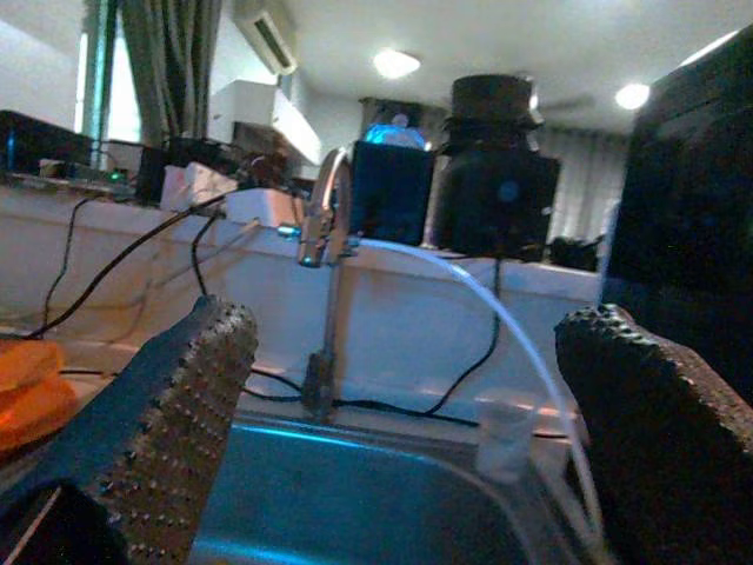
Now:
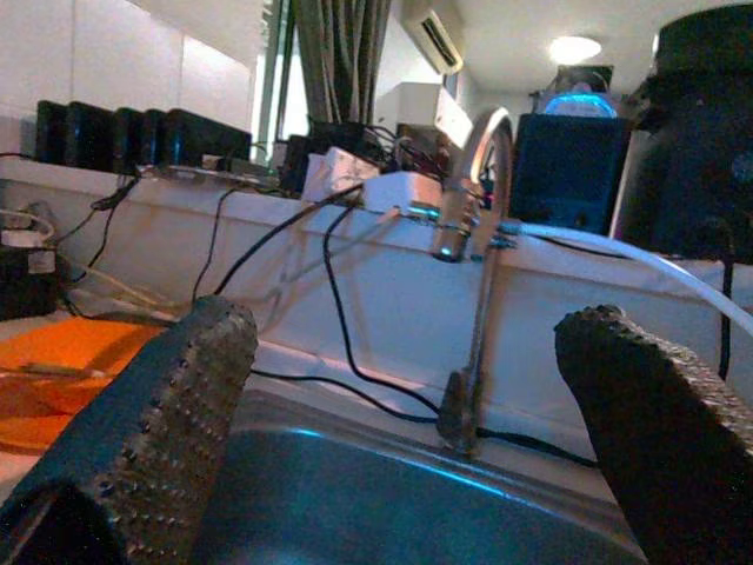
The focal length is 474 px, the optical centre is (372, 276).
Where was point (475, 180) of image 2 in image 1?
[327, 206]
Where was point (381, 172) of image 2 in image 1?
[239, 186]
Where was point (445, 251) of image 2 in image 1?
[307, 259]
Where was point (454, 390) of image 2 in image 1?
[314, 369]
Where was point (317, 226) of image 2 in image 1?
[182, 235]
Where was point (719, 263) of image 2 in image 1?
[493, 259]
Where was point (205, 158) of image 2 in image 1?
[42, 163]
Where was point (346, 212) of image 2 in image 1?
[209, 222]
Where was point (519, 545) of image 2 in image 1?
[368, 480]
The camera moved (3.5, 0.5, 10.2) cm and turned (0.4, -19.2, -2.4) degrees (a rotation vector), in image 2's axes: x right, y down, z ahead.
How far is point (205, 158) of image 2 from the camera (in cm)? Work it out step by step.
Same point in image 1: (42, 163)
Lens distortion: small
With the camera's turn undone = (42, 163) rotated by (-0.4, 19.2, 2.4) degrees = (243, 174)
Disparity in x = 243 - 205 = 38 px
Pixels from centre = 243 - 372 = -129 px
Depth = (focal length * move right - pixels from centre * move ahead) / disparity = (474 * 3.5 - (-129) * 10.2) / 38 = (1659 - (-1315.8)) / 38 = 2974.8 / 38 = 78.3 cm
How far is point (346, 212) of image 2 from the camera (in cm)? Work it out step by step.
Same point in image 1: (209, 222)
Lens distortion: small
With the camera's turn undone = (209, 222) rotated by (-0.4, 19.2, 2.4) degrees = (376, 225)
Disparity in x = 376 - 346 = 30 px
Pixels from centre = 376 - 372 = 4 px
Depth = (focal length * move right - pixels from centre * move ahead) / disparity = (474 * 3.5 - 4 * 10.2) / 30 = (1659 - 40.8) / 30 = 1618.2 / 30 = 53.9 cm
